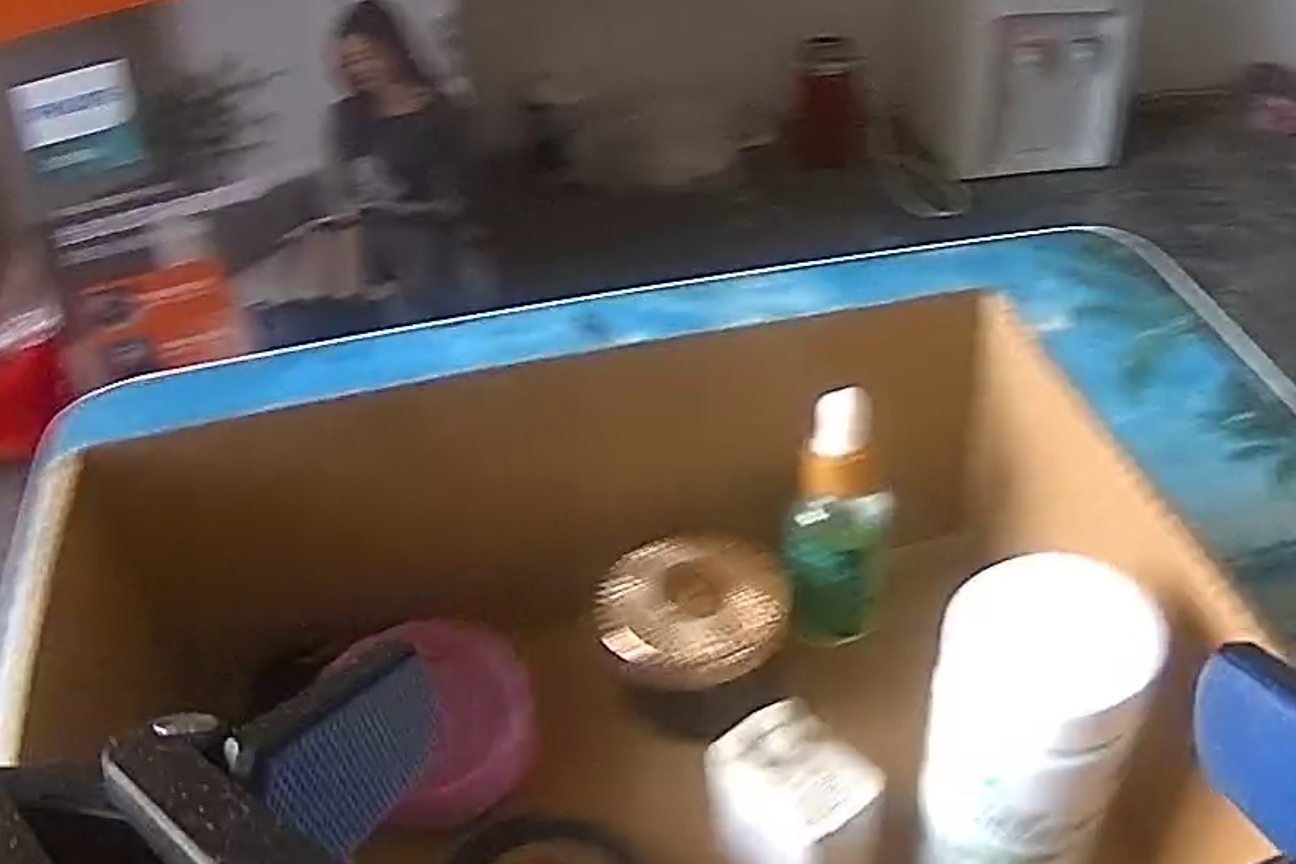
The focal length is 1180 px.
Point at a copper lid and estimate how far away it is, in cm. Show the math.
Position in the image: (692, 614)
Edge pixels: (592, 613), (790, 613)
Span in pixels = 790 - 592 = 198 px
True span ≈ 6.4 cm
Depth = focal length × true span / span in pixels = 1180 × 6.4 / 198 = 38.1 cm
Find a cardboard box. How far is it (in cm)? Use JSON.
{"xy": [522, 456], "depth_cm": 38.1}
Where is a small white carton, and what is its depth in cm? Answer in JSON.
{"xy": [796, 804], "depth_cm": 31.1}
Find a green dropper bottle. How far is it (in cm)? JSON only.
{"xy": [839, 535], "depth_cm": 39.1}
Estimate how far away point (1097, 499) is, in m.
0.35
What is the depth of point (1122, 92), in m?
1.70
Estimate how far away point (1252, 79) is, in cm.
197.2
